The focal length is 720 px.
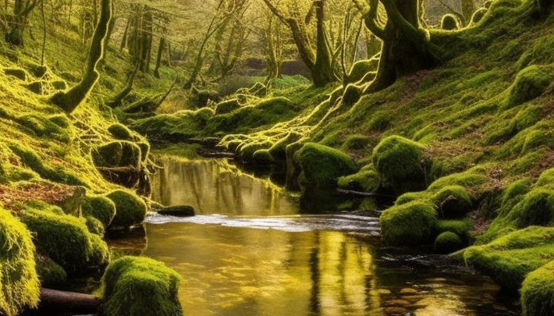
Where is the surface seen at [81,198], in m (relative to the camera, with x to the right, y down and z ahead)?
(-2.96, 0.61, 10.59)

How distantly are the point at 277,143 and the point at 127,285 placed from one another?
58.4 feet

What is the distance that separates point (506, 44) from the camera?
19116mm

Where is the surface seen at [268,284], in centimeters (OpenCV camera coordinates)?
(-13, 168, 946)

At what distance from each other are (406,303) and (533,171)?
174 inches

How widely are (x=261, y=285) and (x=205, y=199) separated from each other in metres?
8.74

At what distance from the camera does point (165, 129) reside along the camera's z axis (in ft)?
120

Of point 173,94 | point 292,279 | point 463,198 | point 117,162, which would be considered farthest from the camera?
point 173,94

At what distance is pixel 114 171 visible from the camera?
17279mm

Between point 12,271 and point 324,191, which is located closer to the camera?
point 12,271

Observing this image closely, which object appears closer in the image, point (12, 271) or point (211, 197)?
point (12, 271)

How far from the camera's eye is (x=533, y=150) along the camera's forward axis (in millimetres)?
12570

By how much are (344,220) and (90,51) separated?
7.68 m

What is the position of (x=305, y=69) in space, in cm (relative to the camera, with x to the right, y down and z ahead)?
(247, -791, 6551)

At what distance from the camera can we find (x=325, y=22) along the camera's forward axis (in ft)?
127

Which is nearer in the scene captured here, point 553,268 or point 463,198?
point 553,268

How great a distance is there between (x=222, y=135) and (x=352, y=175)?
56.1 feet

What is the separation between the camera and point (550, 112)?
44.7 ft

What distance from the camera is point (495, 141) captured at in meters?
14.4

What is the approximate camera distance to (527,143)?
12875mm

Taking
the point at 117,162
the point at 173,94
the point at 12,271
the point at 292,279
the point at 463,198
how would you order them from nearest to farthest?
the point at 12,271
the point at 292,279
the point at 463,198
the point at 117,162
the point at 173,94

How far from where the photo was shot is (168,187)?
65.9ft

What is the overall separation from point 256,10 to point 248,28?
4.26m
